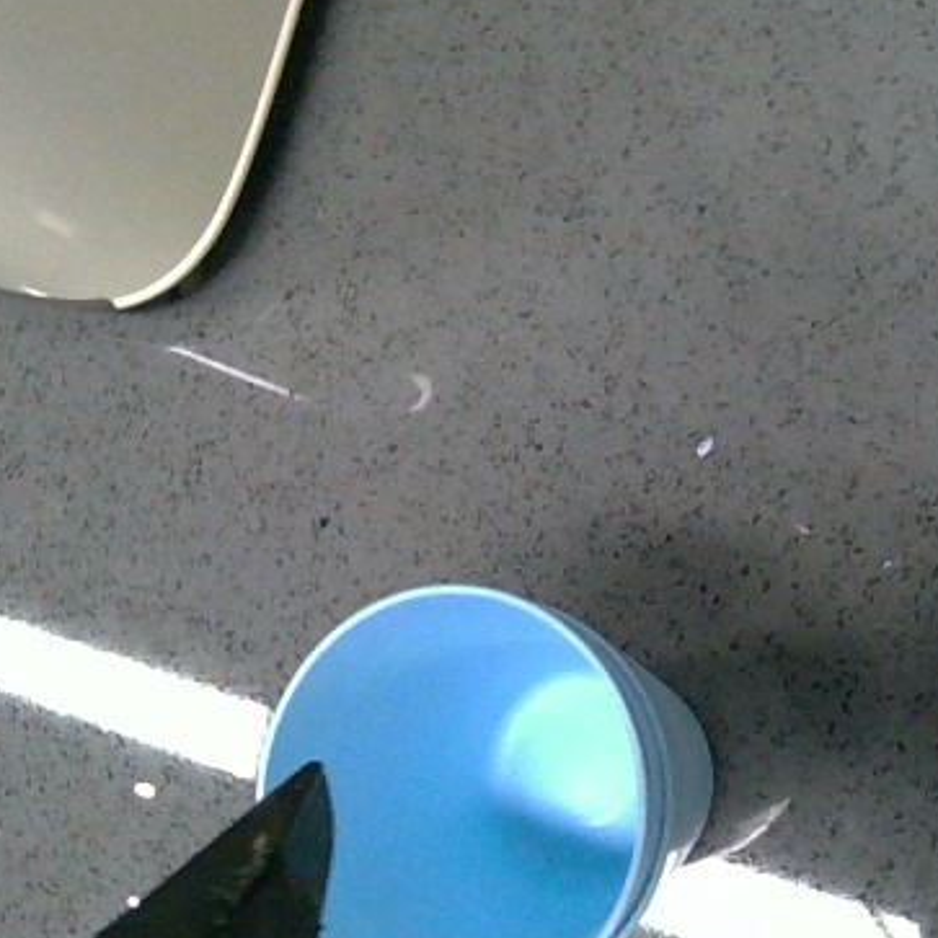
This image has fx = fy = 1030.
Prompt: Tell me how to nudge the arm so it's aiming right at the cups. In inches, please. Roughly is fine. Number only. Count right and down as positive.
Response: [-2, 4]

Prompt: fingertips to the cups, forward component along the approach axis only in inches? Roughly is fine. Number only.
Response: 4

